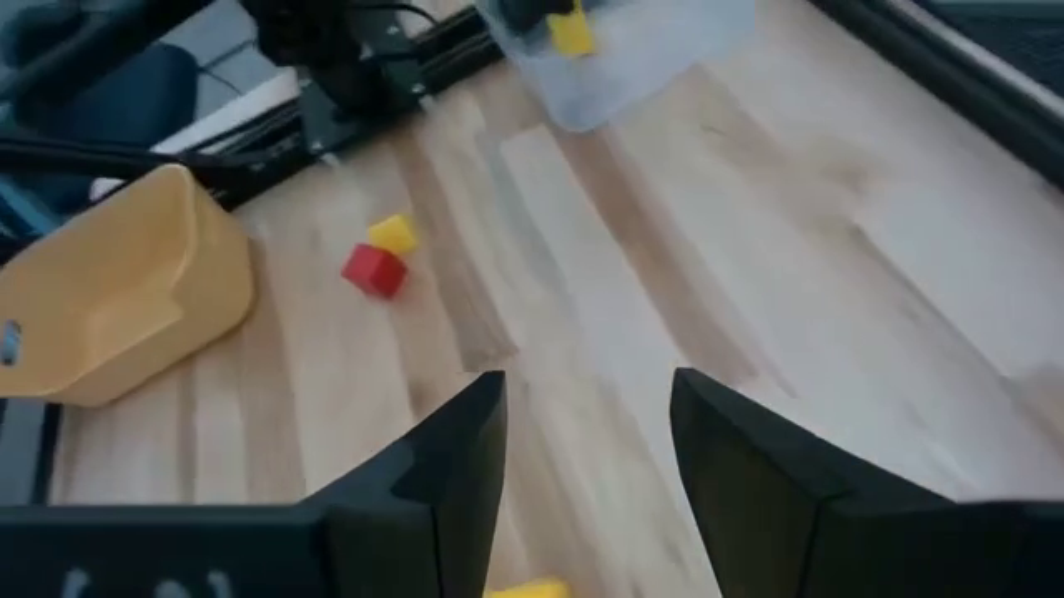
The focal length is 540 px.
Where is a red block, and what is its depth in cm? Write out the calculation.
Location: (374, 268)
Opposite edges: (349, 258), (399, 283)
Span in the image = sqrt((399 - 349)^2 + (283 - 258)^2) = 56 px
Physical span: about 4.2 cm
Distance from the camera = focal length * physical span / span in the image = 540 * 4.2 / 56 = 40.5 cm
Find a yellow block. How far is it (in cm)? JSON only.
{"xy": [571, 30], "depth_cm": 46.0}
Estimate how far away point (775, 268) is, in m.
0.332
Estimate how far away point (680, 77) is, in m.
0.430
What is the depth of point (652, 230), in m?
0.373
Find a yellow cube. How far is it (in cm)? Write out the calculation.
Location: (393, 238)
Opposite edges: (376, 246), (412, 228)
Span in the image = sqrt((412 - 376)^2 + (246 - 228)^2) = 40 px
Physical span: about 3.2 cm
Distance from the camera = focal length * physical span / span in the image = 540 * 3.2 / 40 = 43.2 cm
